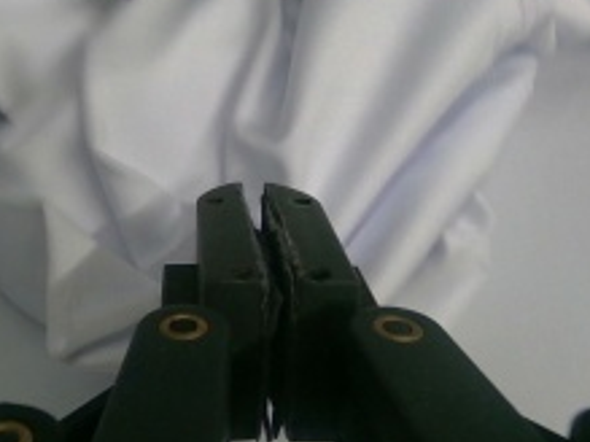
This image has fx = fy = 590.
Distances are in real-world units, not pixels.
direct distance the spot at 74,176–the spot at 259,28 ... 0.074m
viewer distance to the spot at 281,84 ... 0.165m
true distance the spot at 319,316 to the spot at 370,49 ... 0.106m
the spot at 246,171 camera depth ... 0.152m
the spot at 448,76 distance from viewpoint ... 0.170m
